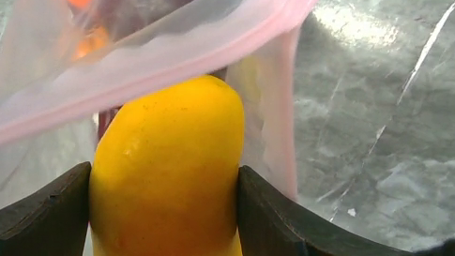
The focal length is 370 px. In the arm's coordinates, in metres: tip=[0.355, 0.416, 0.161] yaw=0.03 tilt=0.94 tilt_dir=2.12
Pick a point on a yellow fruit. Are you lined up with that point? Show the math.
Yellow fruit: pixel (167, 252)
Going straight down, the gripper lands at: (162, 173)
Gap right in the image ≈ 0.018 m
Gap up in the image ≈ -0.021 m
Image right, in the arm's axes = (cos(yaw), sin(yaw)) = (cos(0.03), sin(0.03)) = (1.000, 0.030)
Image up, in the arm's axes = (-sin(yaw), cos(yaw)) = (-0.030, 1.000)
Move = gap right × image right + gap up × image up = 0.018 × (1.000, 0.030) + (-0.021) × (-0.030, 1.000) = (0.019, -0.020) m
Goal = tip + move = (0.355, 0.416) + (0.019, -0.020) = (0.374, 0.396) m
Length of the move = √(0.019² + (-0.020)²) = 0.028 m
Lined up (within 0.02 m)? 0.028 ≥ 0.02, so no
